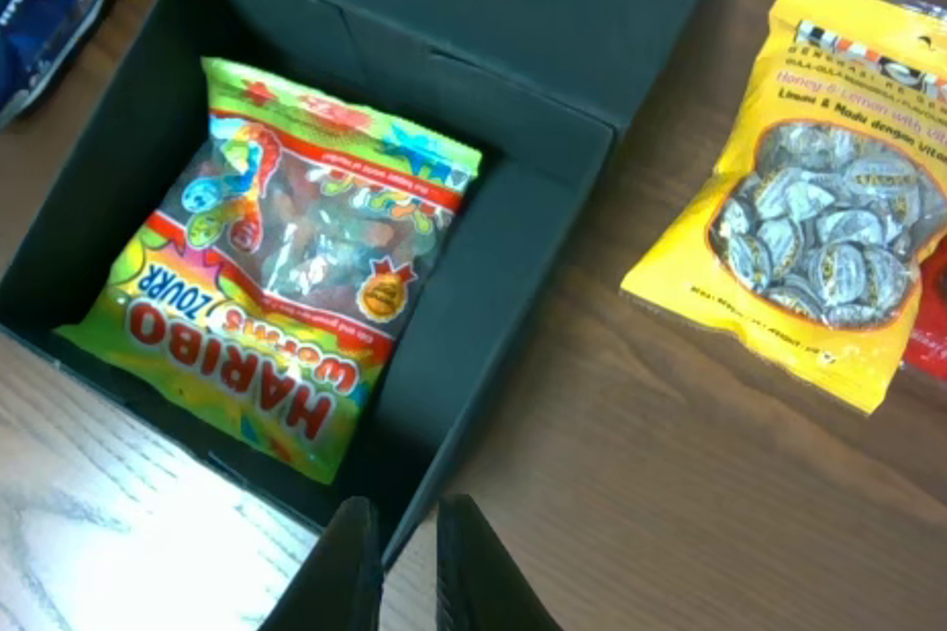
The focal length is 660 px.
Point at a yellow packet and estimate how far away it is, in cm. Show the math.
Pixel: (896, 92)
Edges: (749, 346), (933, 9)
Size in pixels = √((933 − 749)² + (346 − 9)²) = 384 px
True size ≈ 16.4 cm
Distance = focal length × true size / size in pixels = 660 × 16.4 / 384 = 28.2 cm
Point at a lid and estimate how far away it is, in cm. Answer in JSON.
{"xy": [560, 11], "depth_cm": 26.1}
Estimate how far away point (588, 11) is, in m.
0.262
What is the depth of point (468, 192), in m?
0.318
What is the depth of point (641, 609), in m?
0.289
